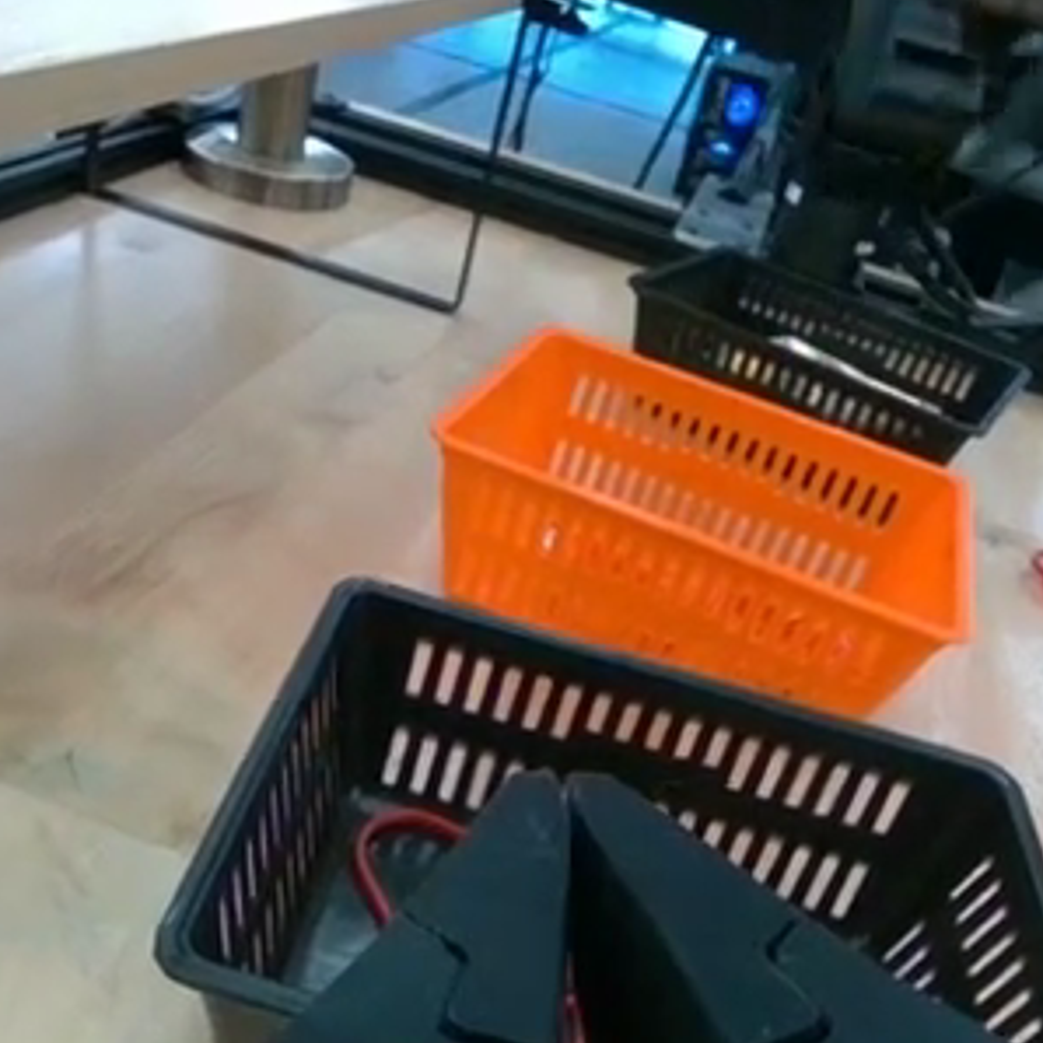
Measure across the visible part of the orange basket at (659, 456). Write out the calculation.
Actual span ≈ 15.0 cm
Edge pixels: (440, 444), (972, 608)
Apparent span = √((972 − 440)² + (608 − 444)²) = 557 px
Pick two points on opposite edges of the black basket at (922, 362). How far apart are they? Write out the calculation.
Actual span ≈ 16.6 cm
Edge pixels: (631, 281), (995, 417)
Apparent span = √((995 − 631)² + (417 − 281)²) = 389 px
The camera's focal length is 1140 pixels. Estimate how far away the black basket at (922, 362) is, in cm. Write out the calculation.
Distance = focal length × actual span ÷ apparent span = 1140 × 16.6 ÷ 389 = 48.6 cm
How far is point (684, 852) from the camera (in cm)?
8.5
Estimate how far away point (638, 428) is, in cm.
40.0
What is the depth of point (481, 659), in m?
0.257
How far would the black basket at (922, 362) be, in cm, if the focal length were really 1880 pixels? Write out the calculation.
Distance = focal length × actual span ÷ apparent span = 1880 × 16.6 ÷ 389 = 80.2 cm
